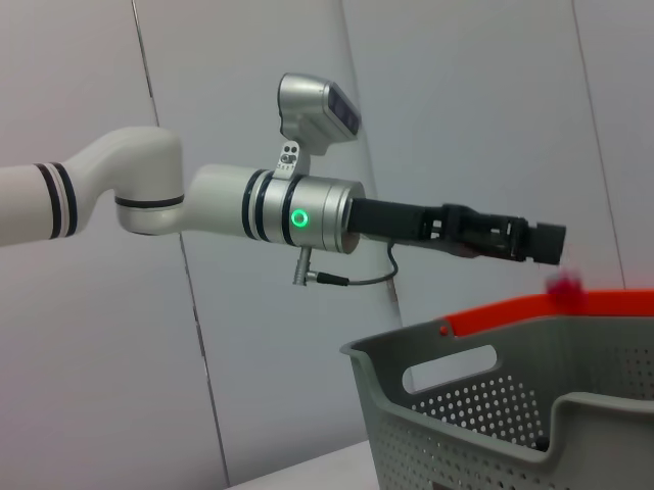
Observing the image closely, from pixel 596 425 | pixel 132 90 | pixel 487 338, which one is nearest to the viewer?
pixel 596 425

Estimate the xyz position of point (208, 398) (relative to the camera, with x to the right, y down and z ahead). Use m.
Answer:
(-0.178, 0.216, 0.888)

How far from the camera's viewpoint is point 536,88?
0.649 meters

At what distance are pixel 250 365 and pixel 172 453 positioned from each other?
0.522ft

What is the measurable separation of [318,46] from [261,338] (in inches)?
17.92

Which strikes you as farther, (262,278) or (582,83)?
(262,278)

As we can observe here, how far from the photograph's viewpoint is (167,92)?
898 mm

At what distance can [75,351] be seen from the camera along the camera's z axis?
2.774ft

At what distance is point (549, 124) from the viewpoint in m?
0.642

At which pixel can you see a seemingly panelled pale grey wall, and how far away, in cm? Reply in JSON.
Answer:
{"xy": [470, 101], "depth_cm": 74.3}

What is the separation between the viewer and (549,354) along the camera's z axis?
63.2 centimetres

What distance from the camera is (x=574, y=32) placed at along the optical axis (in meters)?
0.597

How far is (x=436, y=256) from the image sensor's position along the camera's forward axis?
843mm

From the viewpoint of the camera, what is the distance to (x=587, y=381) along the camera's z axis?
612 mm

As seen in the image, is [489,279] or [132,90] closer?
[489,279]

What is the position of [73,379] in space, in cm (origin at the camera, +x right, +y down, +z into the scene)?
(-35.1, 17.8, 84.3)

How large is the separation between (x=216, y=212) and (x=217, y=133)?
412 mm

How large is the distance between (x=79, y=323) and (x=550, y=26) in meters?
0.687
